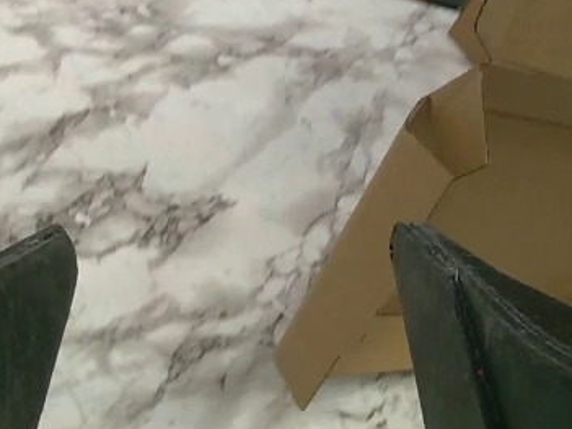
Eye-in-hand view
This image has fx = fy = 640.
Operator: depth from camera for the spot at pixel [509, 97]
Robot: Roughly 261 mm
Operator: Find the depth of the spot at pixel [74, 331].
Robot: Roughly 301 mm
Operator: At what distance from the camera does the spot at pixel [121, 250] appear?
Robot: Roughly 337 mm
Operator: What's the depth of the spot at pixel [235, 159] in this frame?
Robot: Roughly 411 mm
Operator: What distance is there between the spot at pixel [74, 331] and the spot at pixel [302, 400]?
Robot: Roughly 111 mm
